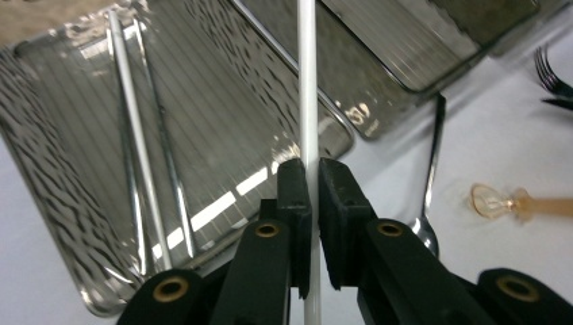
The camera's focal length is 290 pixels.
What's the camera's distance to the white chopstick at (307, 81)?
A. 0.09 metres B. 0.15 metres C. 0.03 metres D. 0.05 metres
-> A.
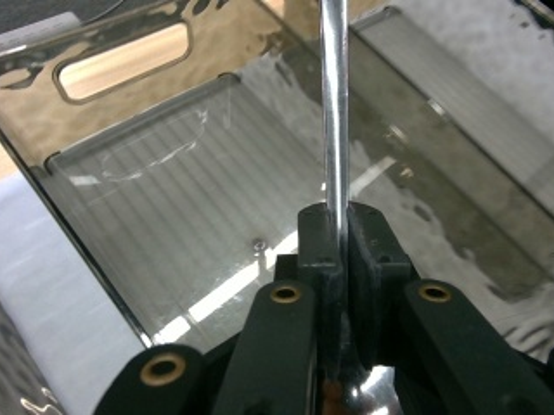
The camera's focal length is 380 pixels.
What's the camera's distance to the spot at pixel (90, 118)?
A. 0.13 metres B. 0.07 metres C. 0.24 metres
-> C.
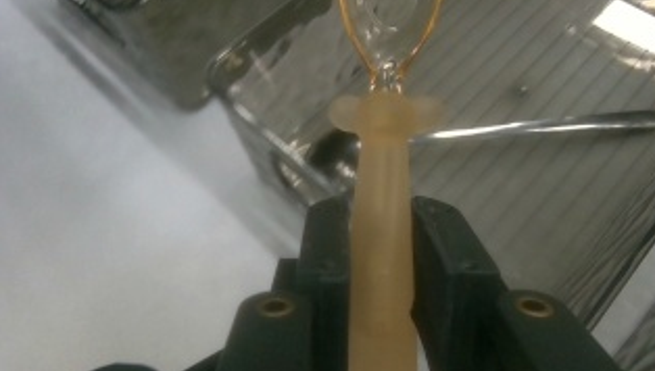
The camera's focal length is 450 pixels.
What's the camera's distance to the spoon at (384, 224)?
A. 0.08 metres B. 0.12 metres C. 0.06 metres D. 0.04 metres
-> A.
